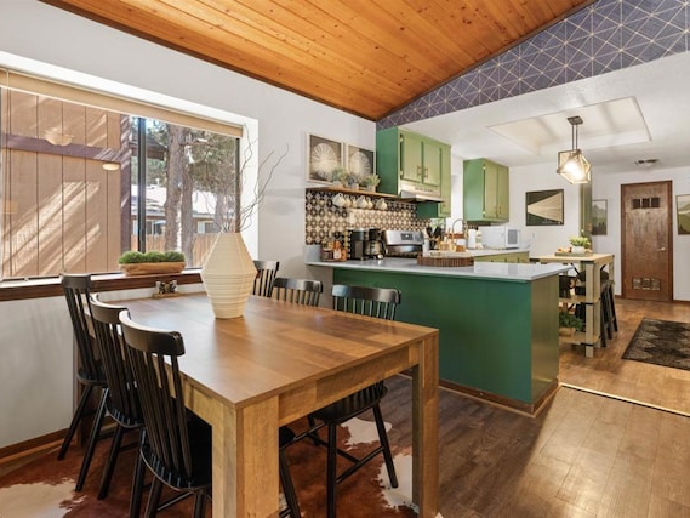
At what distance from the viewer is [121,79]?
238cm

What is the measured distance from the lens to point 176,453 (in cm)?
111

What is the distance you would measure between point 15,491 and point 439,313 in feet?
8.11

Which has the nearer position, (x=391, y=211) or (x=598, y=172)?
(x=391, y=211)

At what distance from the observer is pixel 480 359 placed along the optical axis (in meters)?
2.54

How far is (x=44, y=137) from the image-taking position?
2360mm

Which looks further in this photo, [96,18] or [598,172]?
[598,172]

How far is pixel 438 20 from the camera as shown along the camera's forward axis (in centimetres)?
266

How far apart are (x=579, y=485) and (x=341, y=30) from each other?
118 inches

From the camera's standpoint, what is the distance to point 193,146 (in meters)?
3.01

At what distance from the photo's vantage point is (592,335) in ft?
11.2

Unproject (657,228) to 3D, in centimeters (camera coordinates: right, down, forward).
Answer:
(511, -49, 599)

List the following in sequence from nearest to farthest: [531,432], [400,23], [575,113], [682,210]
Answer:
1. [531,432]
2. [400,23]
3. [575,113]
4. [682,210]

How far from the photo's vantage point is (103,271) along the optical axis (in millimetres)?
2600

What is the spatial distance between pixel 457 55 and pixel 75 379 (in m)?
3.48

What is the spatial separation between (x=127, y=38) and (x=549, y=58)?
290 cm

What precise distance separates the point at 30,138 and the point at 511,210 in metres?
6.36

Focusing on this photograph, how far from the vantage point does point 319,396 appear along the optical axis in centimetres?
108

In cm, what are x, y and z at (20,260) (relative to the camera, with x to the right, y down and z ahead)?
(-187, 1, 229)

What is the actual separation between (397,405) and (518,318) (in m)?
0.96

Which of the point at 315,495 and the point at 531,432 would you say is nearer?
the point at 315,495

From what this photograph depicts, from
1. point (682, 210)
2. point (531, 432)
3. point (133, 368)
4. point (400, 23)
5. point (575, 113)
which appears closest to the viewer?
point (133, 368)

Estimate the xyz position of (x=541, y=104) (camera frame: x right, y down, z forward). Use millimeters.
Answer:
(1646, -1288, 3112)
